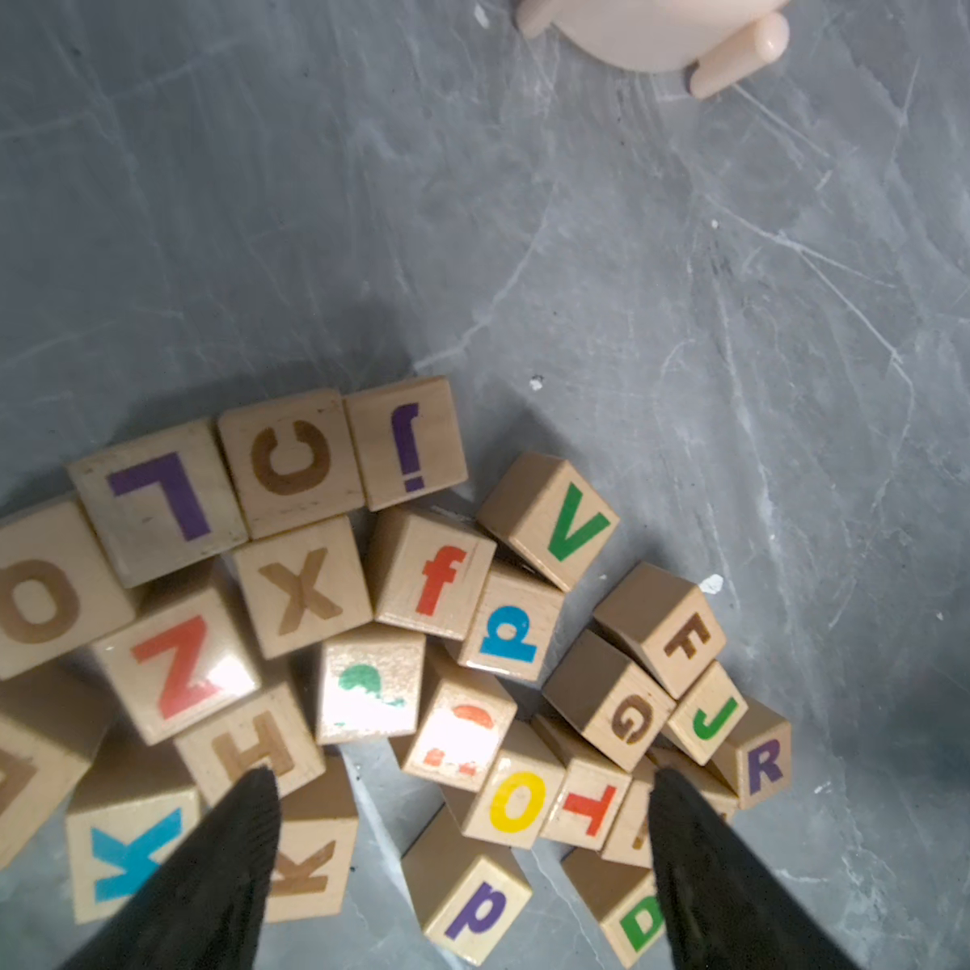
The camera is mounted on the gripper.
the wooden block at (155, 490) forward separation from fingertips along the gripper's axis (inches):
1.9
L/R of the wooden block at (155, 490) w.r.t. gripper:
left
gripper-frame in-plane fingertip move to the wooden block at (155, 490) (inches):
2.9 left, then 1.2 up
